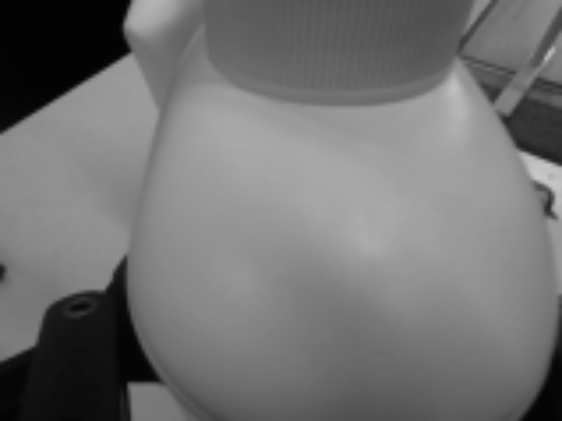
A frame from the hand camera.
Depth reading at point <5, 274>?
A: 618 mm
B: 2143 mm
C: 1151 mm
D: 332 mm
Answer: D
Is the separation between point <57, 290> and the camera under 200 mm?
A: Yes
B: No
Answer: B
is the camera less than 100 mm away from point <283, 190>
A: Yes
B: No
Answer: A
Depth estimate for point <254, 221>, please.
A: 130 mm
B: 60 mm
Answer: B
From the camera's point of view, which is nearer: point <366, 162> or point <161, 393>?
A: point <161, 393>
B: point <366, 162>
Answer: B
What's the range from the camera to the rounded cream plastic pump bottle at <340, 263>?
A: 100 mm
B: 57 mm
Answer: B
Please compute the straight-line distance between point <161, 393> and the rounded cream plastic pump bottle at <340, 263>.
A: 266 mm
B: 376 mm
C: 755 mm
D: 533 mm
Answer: A
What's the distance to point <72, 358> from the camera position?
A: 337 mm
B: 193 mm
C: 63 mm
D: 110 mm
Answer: C
